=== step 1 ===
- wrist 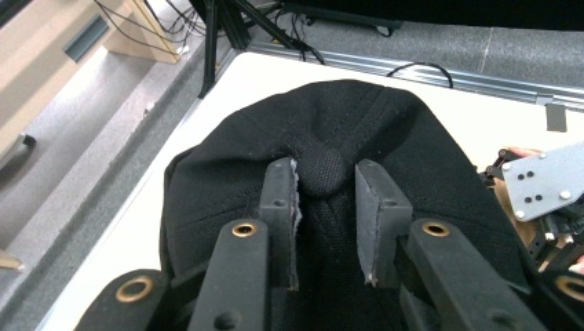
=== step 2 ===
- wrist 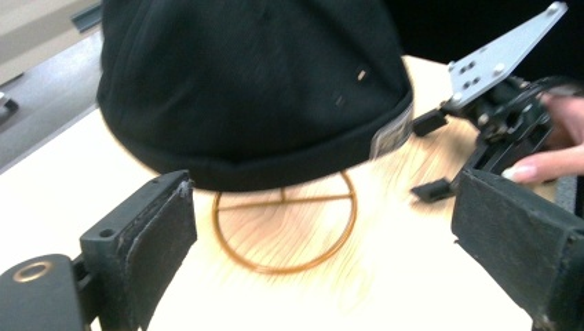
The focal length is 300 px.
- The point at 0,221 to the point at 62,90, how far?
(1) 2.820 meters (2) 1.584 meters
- 2
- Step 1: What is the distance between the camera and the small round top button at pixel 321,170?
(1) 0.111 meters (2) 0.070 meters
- 1
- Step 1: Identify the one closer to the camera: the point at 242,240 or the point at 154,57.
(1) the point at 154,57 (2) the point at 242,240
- 2
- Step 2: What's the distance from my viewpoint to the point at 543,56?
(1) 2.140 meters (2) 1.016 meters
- 2
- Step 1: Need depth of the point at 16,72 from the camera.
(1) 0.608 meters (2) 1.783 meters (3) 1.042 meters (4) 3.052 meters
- 3
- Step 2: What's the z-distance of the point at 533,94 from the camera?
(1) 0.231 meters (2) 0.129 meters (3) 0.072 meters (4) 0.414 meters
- 1
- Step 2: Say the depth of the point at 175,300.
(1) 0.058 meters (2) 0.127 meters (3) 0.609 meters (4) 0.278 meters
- 4
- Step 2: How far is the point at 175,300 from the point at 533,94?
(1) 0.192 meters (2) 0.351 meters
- 2
